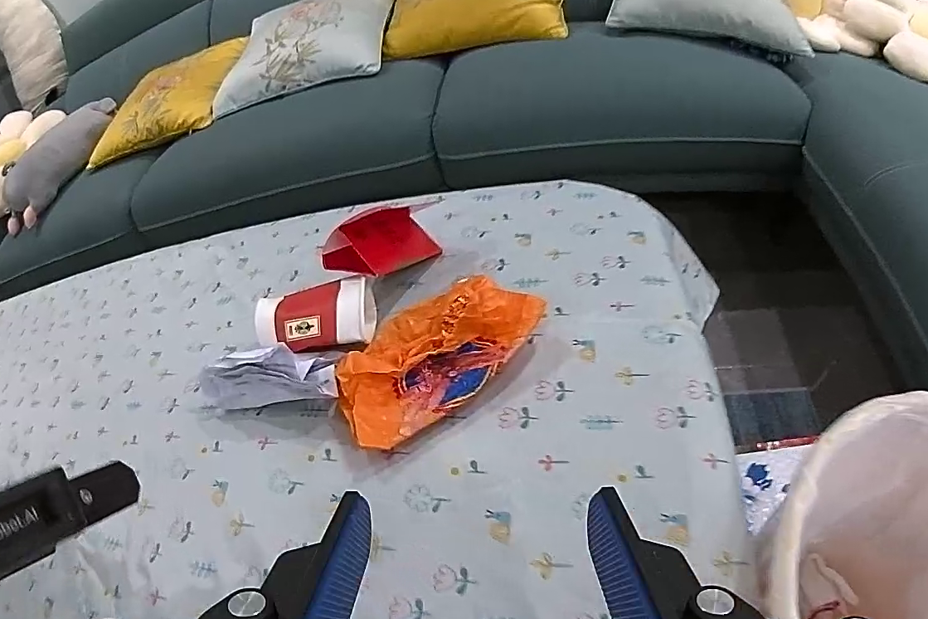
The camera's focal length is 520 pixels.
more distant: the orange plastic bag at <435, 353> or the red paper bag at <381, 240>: red paper bag
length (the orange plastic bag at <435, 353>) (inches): 5.7
